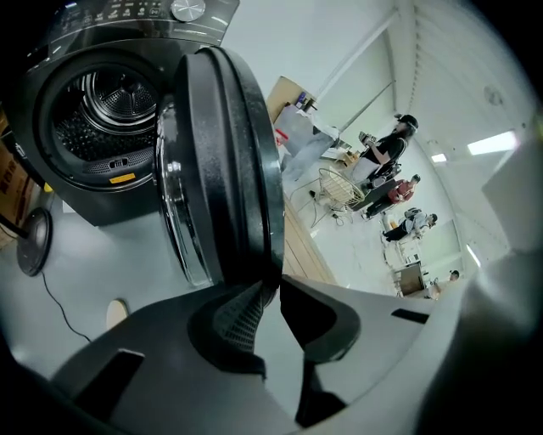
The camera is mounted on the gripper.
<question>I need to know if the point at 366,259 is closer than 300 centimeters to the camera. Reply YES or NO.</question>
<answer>YES</answer>
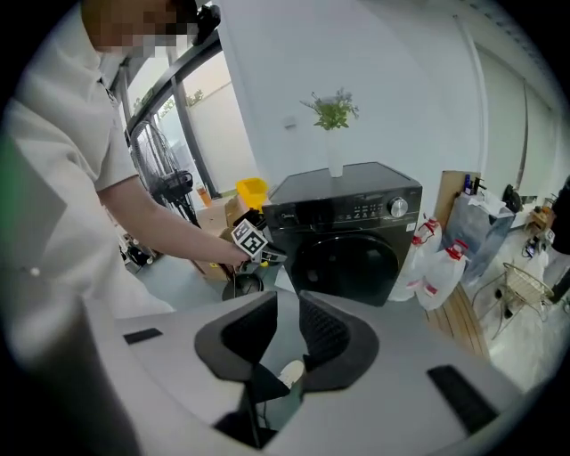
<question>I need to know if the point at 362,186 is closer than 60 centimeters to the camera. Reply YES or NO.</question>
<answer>YES</answer>
